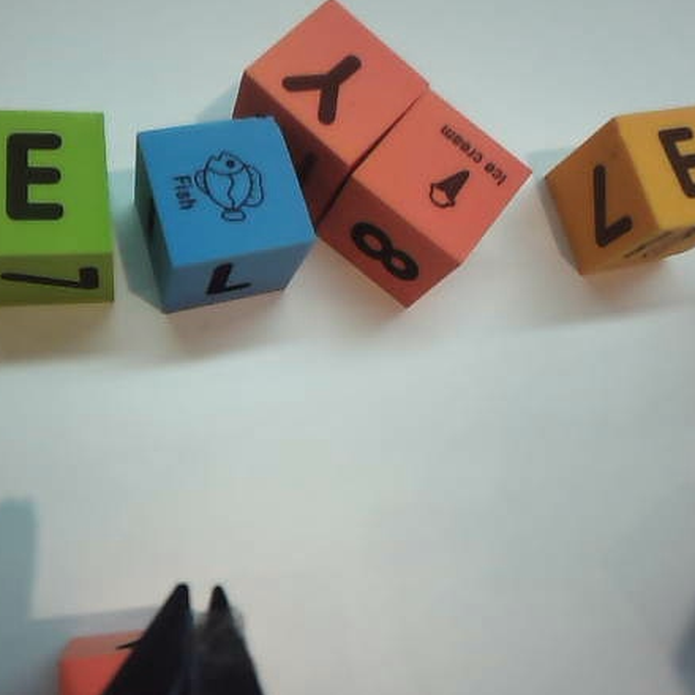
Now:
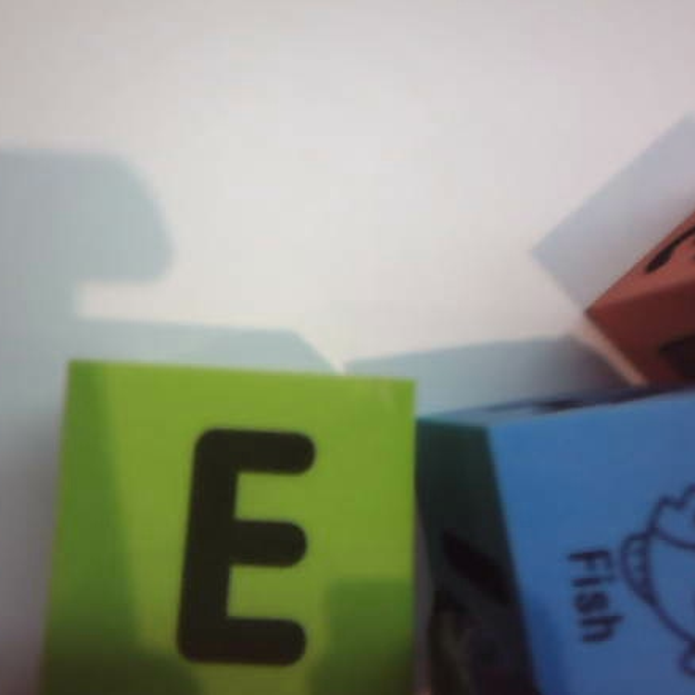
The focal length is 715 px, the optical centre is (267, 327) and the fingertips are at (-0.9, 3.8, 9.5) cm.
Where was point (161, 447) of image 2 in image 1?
out of view
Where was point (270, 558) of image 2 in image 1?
[45, 181]
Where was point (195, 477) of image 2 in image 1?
[8, 152]
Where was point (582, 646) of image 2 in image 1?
[180, 210]
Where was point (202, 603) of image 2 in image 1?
[16, 198]
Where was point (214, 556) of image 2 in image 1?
[19, 180]
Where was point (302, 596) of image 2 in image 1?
[60, 194]
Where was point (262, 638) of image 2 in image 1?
[44, 210]
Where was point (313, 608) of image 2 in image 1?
[65, 199]
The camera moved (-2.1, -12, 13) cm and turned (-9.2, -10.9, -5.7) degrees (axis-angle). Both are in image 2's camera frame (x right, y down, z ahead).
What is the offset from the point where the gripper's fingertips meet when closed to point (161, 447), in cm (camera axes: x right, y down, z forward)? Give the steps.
In image 1: out of view, so can't triangulate
Depth: about 9.9 cm
Right of the camera = (x - centre x) * depth / focal length = (161 - 267) * 9.9 / 715 = -1.5 cm
Down from the camera = (y - centre y) * depth / focal length = (447 - 327) * 9.9 / 715 = 1.7 cm
From the fingertips = (right, down, depth) - fingertips = (-1.5, 1.7, 9.9) - (-0.9, 3.8, 9.5) = (-0.6, -2.1, 0.4) cm
Between the fingers? maybe
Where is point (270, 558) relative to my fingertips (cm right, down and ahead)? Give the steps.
In image 1: (45, 181)
Lens distortion: small
With the camera's turn undone = (45, 181) rotated by (9.2, 10.9, 5.7) degrees = (202, 49)
Disparity in y = 49 - 558 = -509 px
Pixels from centre = 49 - 327 = -278 px
Depth = (focal length * move down - pixels from centre * move ahead) / disparity = (715 * (-12) - (-278) * 13) / (-509) = (-8580 - (-3614)) / (-509) = -4966 / (-509) = 9.8 cm
Right of the camera = (x - centre x) * depth / focal length = (270 - 267) * 9.8 / 715 = 0.0 cm
Down from the camera = (y - centre y) * depth / focal length = (558 - 327) * 9.8 / 715 = 3.2 cm
From the fingertips = (right, down, depth) - fingertips = (0.0, 3.2, 9.8) - (-0.9, 3.8, 9.5) = (0.9, -0.6, 0.3) cm
Between the fingers? maybe
